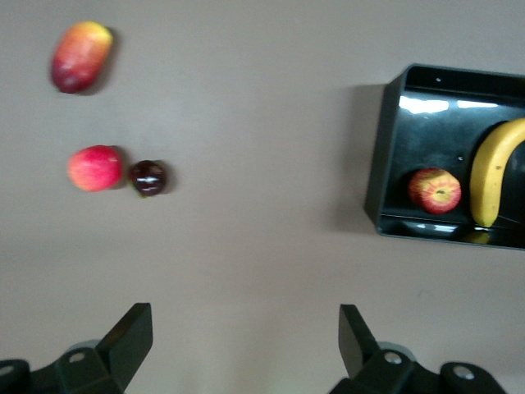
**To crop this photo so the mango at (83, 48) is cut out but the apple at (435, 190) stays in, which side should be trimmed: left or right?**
Left.

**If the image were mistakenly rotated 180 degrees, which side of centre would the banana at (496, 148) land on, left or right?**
Left.

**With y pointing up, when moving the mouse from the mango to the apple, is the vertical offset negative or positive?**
Negative.

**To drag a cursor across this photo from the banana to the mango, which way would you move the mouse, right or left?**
Left.

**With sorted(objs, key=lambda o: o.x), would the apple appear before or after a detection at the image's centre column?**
After.

